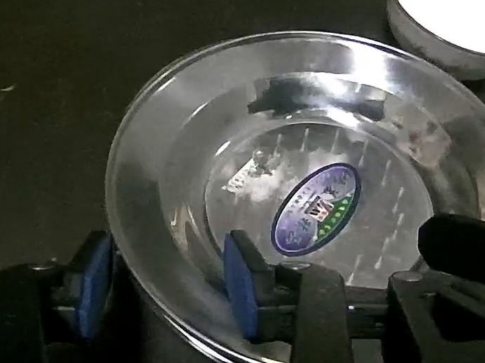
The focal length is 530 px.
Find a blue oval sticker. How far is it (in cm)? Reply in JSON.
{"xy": [316, 209], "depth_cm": 19.3}
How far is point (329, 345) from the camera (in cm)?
7.3
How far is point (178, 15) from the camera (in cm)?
30.4
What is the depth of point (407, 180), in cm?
19.4
